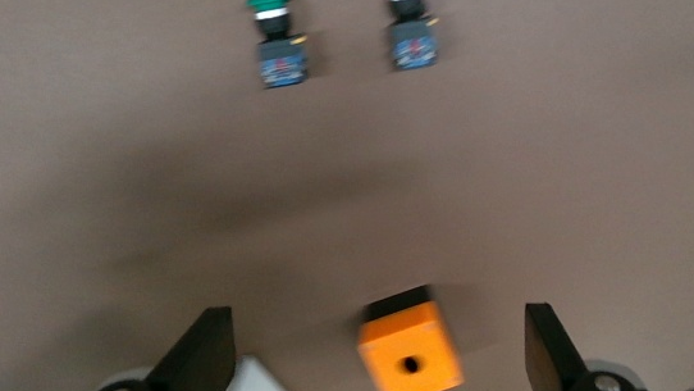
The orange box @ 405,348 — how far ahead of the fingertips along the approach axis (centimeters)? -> 28.5 cm.
